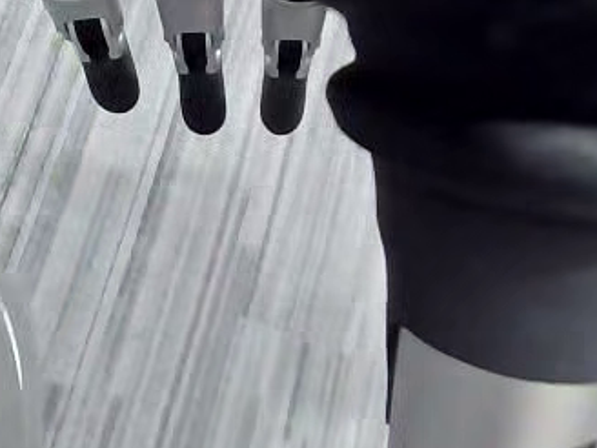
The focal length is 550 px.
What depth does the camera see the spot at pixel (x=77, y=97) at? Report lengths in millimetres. 577 millimetres
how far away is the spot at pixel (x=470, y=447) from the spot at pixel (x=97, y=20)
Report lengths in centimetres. 11.0 centimetres
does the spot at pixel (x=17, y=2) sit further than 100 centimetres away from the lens No
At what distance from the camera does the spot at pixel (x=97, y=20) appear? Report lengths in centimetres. 11.9 centimetres
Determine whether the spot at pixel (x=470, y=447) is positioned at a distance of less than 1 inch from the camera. No
